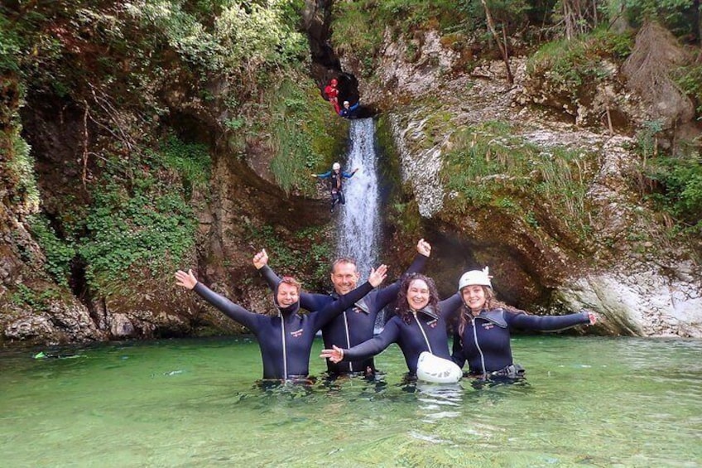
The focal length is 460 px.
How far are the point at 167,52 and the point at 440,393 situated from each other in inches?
443

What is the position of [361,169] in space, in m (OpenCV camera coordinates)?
(0.31, -1.96, 13.92)

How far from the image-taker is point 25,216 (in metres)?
9.53

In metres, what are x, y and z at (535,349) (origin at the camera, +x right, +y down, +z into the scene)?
(3.10, 1.93, 7.71)

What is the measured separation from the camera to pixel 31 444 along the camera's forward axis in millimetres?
2945

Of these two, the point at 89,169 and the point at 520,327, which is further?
the point at 89,169

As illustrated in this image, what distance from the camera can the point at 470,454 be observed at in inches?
96.8

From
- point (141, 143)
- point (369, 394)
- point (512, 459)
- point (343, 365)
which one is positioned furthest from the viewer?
point (141, 143)

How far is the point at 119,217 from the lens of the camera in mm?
11648

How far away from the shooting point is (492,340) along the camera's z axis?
4.37 meters

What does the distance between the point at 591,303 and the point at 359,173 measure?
23.7 feet

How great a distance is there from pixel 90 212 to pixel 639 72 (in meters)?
13.9

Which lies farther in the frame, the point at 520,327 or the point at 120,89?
the point at 120,89

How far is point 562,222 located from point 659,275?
2094mm

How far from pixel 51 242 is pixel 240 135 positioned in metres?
5.47

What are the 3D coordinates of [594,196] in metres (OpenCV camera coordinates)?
(5.35, -0.82, 10.06)

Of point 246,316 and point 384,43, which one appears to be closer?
point 246,316

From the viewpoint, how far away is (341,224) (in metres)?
13.6

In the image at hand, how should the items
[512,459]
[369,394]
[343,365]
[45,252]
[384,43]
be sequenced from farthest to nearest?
[384,43], [45,252], [343,365], [369,394], [512,459]

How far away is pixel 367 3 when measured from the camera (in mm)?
18750

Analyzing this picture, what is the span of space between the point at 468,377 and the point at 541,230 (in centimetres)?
637

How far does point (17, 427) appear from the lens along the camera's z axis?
3.37m

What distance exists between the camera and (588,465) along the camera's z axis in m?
2.27
